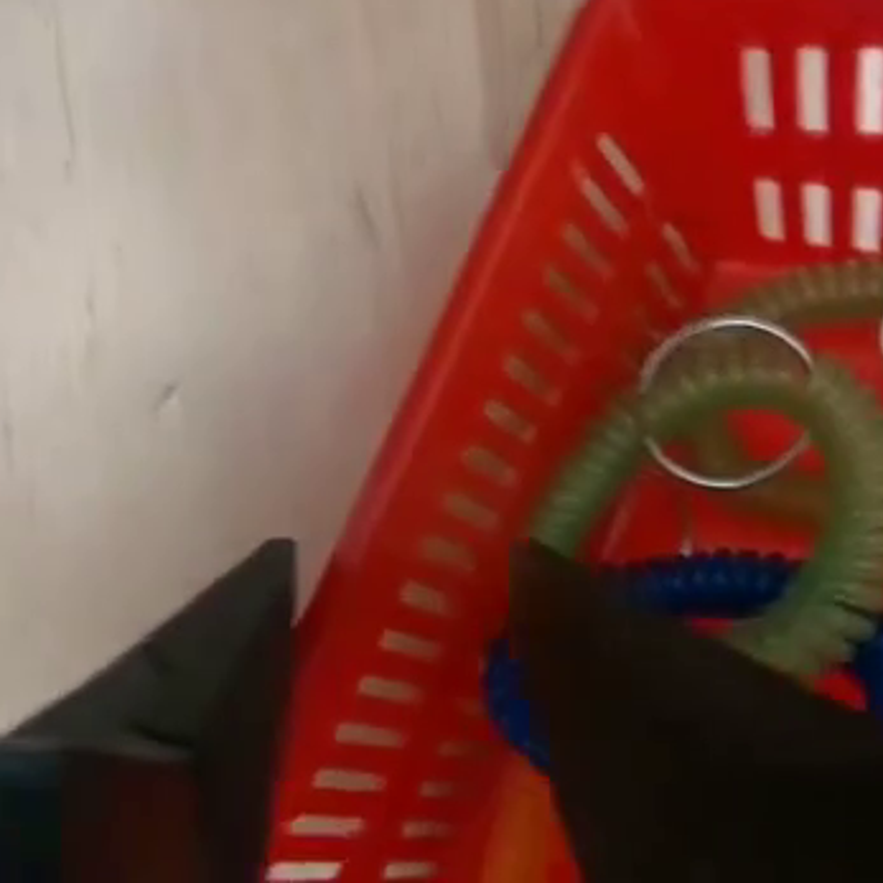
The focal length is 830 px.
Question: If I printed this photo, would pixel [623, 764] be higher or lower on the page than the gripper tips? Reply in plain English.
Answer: Pixel [623, 764] is lower in the photo.

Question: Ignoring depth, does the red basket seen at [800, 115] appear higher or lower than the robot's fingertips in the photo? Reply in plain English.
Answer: In the photo, the red basket seen at [800, 115] appears higher than the robot's fingertips.

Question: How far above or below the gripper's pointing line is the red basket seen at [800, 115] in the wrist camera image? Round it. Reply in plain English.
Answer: A correction of 0.06 m up.

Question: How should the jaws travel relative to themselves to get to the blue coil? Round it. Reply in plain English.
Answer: You'd move 0.04 m to the right, 0.00 m down and 0.00 m back.

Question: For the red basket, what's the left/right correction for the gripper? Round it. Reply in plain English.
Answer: Around 0.05 m to the right.

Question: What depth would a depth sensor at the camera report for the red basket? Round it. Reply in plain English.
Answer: 0.11 m from the camera.

